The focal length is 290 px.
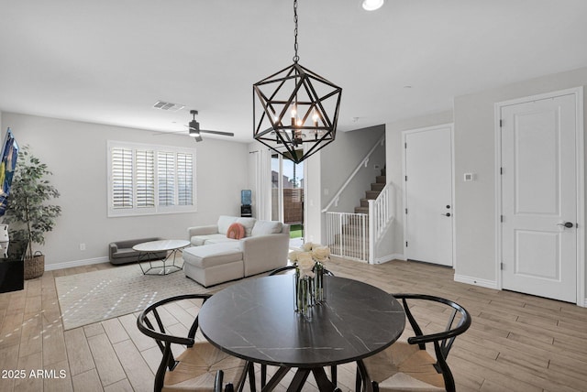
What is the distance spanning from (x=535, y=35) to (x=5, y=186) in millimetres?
5820

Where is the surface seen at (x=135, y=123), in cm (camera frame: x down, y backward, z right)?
(-139, -545, -301)

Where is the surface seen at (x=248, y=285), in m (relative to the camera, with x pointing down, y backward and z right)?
(0.62, -1.99, -0.31)

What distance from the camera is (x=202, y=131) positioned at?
438 cm

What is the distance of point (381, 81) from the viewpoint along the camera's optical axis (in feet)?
11.4

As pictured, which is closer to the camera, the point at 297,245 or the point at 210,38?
the point at 210,38

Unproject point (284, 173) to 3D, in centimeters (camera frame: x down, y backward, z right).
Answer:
(-56, -718, -22)

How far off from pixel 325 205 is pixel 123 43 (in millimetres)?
4538

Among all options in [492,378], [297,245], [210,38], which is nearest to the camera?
[492,378]

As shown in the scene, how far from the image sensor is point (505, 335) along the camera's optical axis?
2635 millimetres

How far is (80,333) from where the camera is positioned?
9.07ft

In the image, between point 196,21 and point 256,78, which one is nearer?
point 196,21

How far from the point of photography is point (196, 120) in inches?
207

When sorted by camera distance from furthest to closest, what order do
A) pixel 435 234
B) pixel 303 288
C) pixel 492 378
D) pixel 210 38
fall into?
pixel 435 234 > pixel 210 38 > pixel 492 378 > pixel 303 288

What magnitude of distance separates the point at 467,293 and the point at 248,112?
4.17 m

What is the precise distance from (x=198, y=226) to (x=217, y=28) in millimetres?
5011

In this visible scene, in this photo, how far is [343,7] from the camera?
205 cm

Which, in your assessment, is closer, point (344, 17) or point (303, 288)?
point (303, 288)

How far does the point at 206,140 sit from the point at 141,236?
8.70 feet

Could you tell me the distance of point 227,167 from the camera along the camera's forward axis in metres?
7.40

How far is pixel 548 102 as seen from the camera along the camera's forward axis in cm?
343

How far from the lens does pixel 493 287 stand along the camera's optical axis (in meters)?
3.85

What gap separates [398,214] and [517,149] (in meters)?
2.30
